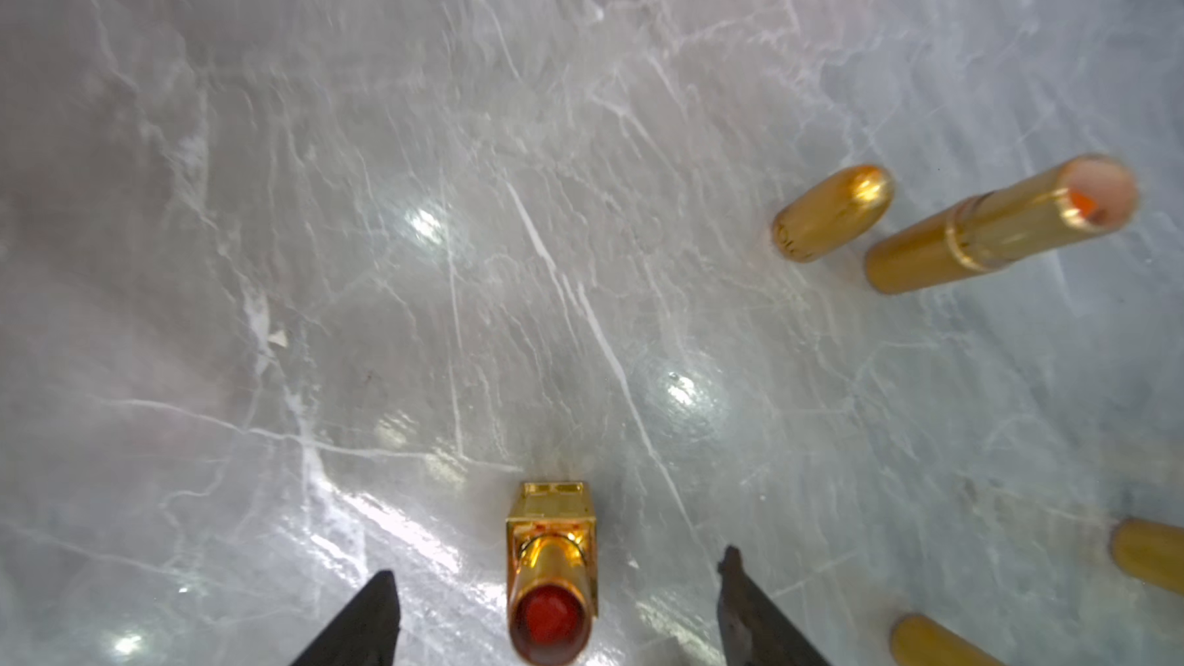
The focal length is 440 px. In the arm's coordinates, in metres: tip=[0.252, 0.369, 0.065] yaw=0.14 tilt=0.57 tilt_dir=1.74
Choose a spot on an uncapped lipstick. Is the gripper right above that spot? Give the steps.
Uncapped lipstick: pixel (549, 592)
Where the gripper would land: (562, 594)
Gap right in the picture ~ -0.003 m
Gap up in the picture ~ 0.003 m
Picture right, in the arm's axes = (cos(yaw), sin(yaw)) = (cos(0.14), sin(0.14)) = (0.990, 0.140)
Picture up, in the arm's axes = (-sin(yaw), cos(yaw)) = (-0.140, 0.990)
Move = gap right * picture right + gap up * picture up = -0.003 * (0.990, 0.140) + 0.003 * (-0.140, 0.990) = (-0.003, 0.003) m
New position = tip + move = (0.252, 0.369) + (-0.003, 0.003) = (0.249, 0.372) m
Length of the move = sqrt((-0.003)**2 + 0.003**2) = 0.004 m
Lined up (within 0.02 m)? 0.004 < 0.02, so yes
